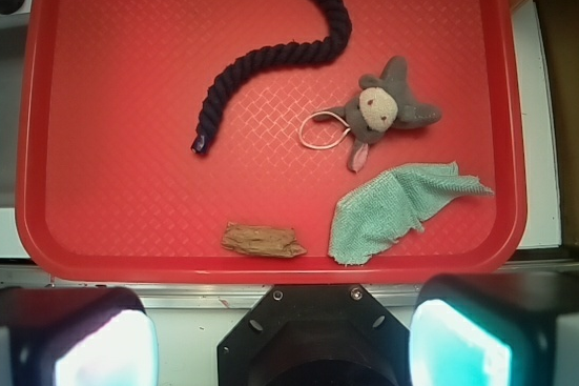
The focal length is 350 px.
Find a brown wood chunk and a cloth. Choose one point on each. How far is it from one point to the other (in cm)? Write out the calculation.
Brown wood chunk: pixel (264, 240), depth ≈ 27.0 cm
Cloth: pixel (396, 209), depth ≈ 26.1 cm
Difference across the image ≈ 10.3 cm
Depth difference = 27.0 - 26.1 = 0.9 cm
Distance = sqrt(difference across the image^2 + depth difference^2) = sqrt(10.3^2 + 0.9^2) = 10.3 cm
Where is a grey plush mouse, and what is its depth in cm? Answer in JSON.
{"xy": [381, 110], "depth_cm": 24.6}
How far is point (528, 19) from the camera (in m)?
0.295
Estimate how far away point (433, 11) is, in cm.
29.2
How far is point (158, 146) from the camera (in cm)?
28.9
